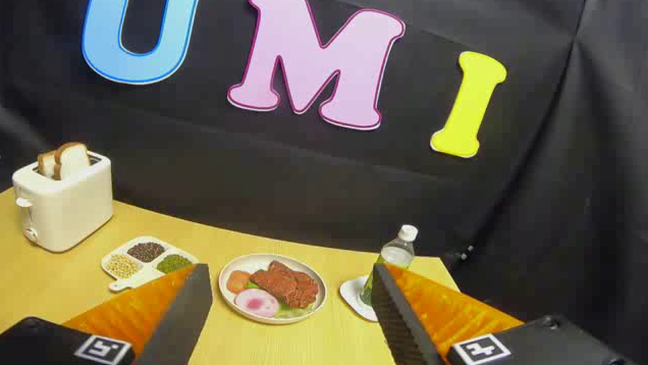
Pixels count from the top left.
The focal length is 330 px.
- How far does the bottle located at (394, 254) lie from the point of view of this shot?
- 54 cm
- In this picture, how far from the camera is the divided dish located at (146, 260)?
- 57 cm
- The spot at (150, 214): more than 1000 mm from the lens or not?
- nope
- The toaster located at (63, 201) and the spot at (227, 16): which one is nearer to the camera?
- the toaster located at (63, 201)
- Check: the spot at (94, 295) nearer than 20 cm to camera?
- nope
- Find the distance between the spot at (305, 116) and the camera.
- 73 cm
